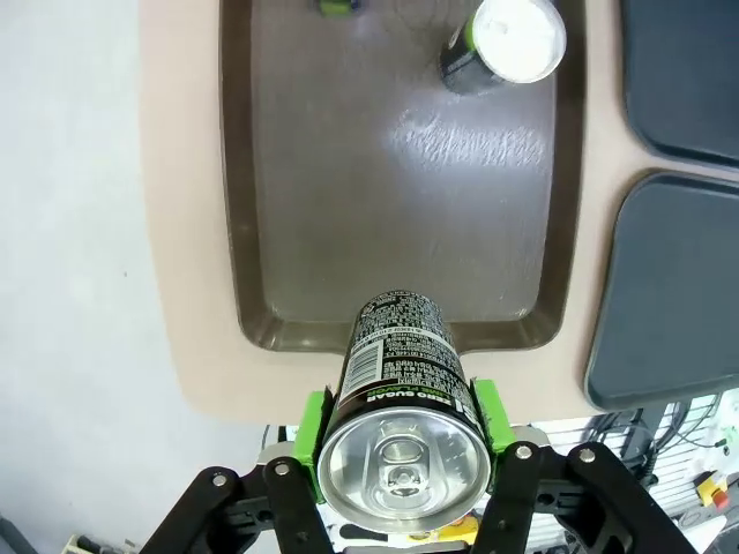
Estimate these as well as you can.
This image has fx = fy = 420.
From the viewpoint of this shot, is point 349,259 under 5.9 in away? No
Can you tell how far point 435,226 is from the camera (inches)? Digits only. 13.9
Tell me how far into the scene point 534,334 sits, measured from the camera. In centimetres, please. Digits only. 38.9
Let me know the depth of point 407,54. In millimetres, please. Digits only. 300
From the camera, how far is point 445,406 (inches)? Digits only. 5.0
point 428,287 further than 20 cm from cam Yes
